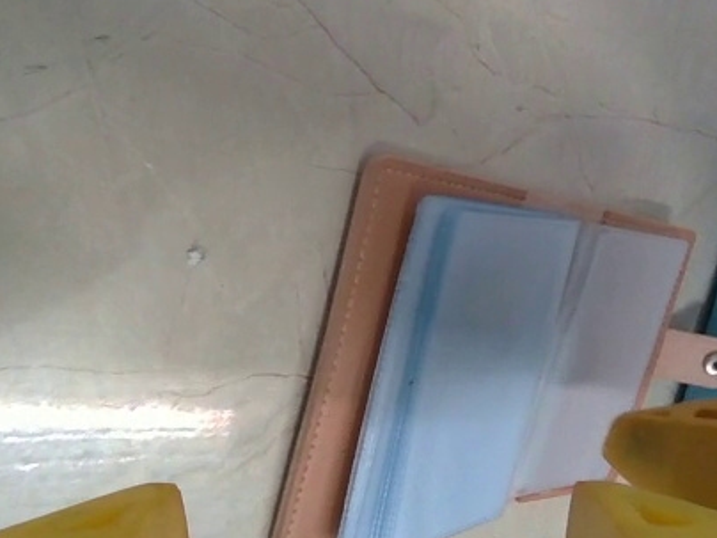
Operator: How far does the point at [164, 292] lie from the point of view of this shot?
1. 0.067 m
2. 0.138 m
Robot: 2
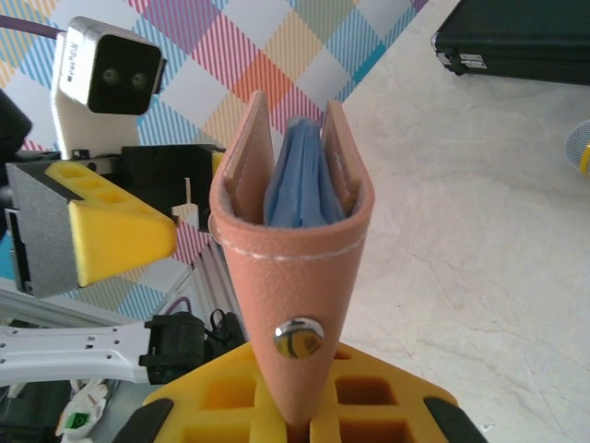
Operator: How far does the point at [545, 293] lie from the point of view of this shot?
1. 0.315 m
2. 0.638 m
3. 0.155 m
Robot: 1
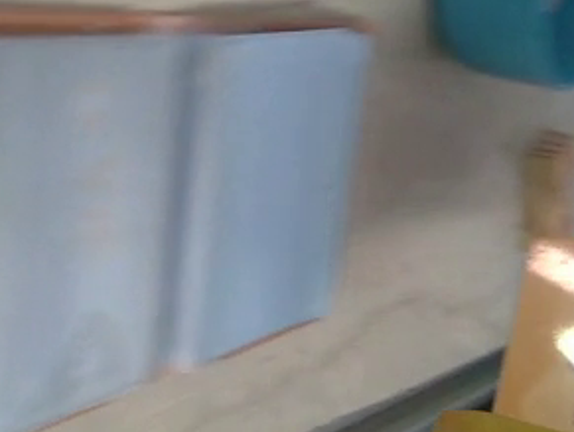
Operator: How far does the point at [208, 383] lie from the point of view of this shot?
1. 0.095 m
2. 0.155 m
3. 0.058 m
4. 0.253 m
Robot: 4
